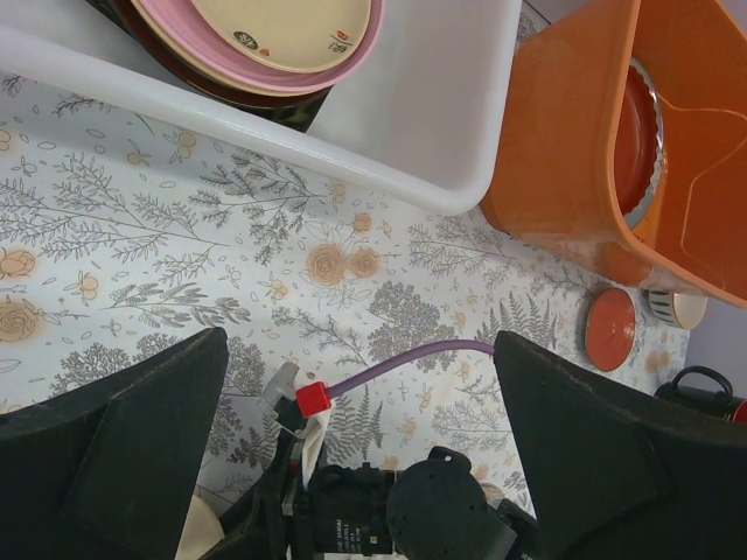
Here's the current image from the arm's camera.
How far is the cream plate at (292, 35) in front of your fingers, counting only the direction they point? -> 0.277 m
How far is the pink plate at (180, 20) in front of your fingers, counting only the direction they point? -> 0.234 m
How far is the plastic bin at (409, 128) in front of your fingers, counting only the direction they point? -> 0.297 m
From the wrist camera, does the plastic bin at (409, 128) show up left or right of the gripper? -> right
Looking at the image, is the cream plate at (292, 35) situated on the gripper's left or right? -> left
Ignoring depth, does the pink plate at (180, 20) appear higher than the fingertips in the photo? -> yes
